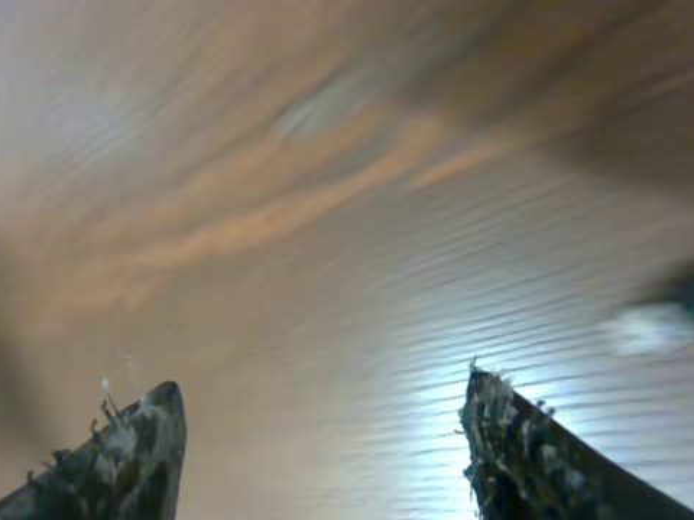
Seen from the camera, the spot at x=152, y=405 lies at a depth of 8.4 cm.
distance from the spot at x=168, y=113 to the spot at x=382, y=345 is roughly 15.1 cm
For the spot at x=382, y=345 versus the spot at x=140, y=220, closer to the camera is the spot at x=382, y=345.
